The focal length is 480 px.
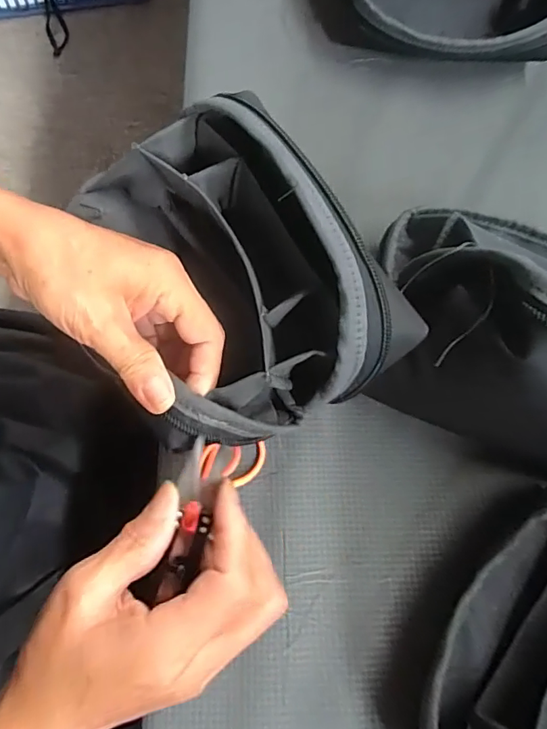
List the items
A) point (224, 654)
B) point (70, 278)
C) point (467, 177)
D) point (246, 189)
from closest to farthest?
point (70, 278)
point (224, 654)
point (246, 189)
point (467, 177)

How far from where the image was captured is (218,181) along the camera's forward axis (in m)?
0.24

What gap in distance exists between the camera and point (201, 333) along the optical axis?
22.0 cm

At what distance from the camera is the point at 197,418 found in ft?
0.74

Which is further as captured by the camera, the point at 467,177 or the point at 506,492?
the point at 467,177

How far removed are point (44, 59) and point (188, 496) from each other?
1.59 metres

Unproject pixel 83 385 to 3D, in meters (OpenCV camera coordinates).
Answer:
(-0.164, 0.014, 0.406)

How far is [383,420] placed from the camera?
31.3 centimetres

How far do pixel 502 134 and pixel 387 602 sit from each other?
1.137 ft

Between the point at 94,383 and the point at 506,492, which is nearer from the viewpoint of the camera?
the point at 506,492

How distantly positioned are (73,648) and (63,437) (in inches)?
8.92

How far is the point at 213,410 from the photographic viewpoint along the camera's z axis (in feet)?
0.73

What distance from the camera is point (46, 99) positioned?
4.257ft

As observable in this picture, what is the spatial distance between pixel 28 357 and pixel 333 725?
31.6 centimetres

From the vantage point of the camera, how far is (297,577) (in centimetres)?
29.6

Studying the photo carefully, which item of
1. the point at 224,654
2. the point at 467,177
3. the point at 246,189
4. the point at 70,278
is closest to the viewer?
the point at 70,278

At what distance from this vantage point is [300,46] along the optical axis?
14.76 inches

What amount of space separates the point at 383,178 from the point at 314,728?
36.9 centimetres

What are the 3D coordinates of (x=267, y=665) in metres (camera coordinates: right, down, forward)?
(-0.008, 0.150, 0.291)

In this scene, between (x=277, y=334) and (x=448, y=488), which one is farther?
(x=448, y=488)

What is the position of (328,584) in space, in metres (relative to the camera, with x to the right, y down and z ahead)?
(0.025, 0.113, 0.300)

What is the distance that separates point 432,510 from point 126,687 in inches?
7.32

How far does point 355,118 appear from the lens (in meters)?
0.39
